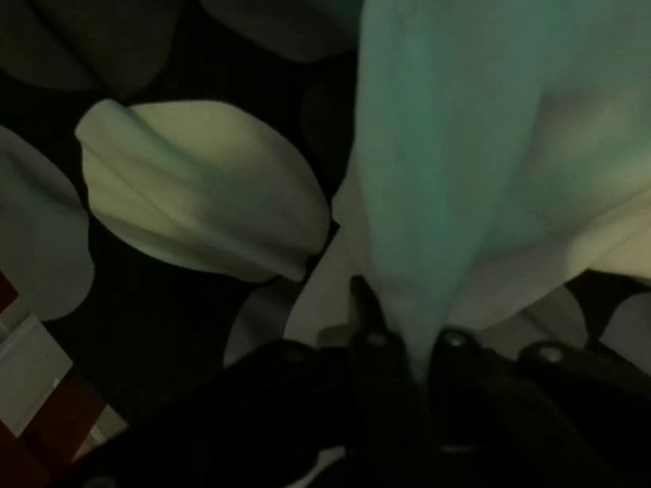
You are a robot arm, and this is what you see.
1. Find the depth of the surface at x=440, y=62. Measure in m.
0.168 m
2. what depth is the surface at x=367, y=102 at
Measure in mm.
157 mm
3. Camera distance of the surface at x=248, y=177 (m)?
0.248 m
